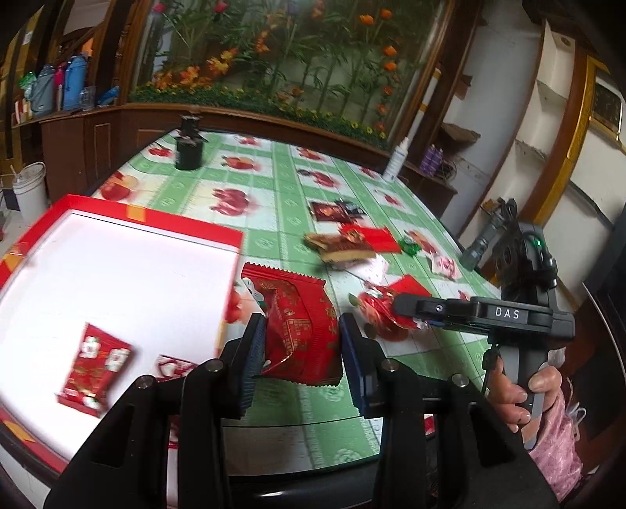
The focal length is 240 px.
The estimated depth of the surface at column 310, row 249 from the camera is 33.5 centimetres.
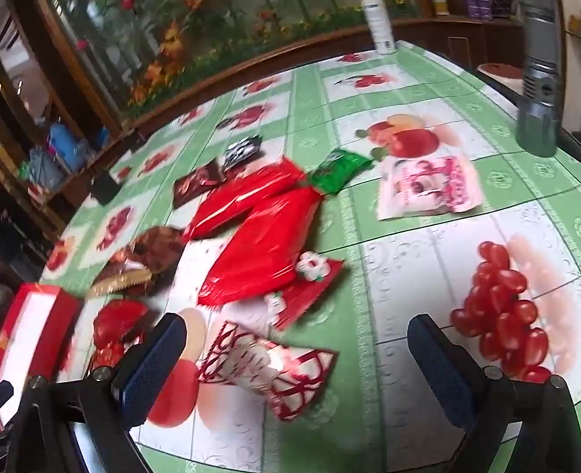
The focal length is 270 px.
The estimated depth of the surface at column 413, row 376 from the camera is 10.3 centimetres.
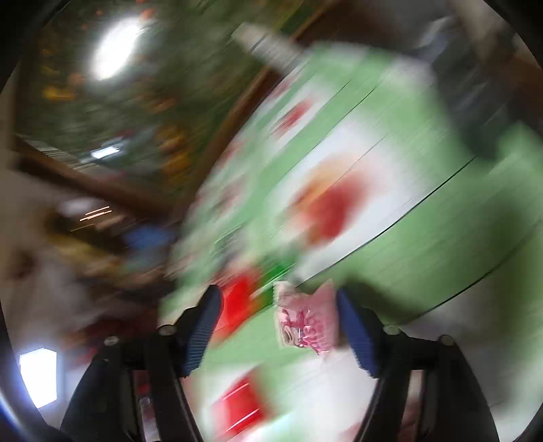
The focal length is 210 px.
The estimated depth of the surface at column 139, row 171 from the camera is 126.8 centimetres.
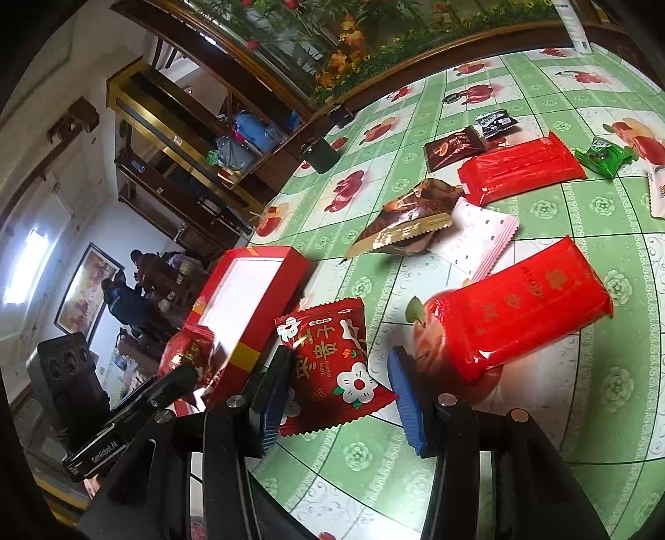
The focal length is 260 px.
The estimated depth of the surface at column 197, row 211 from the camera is 317.9 centimetres.
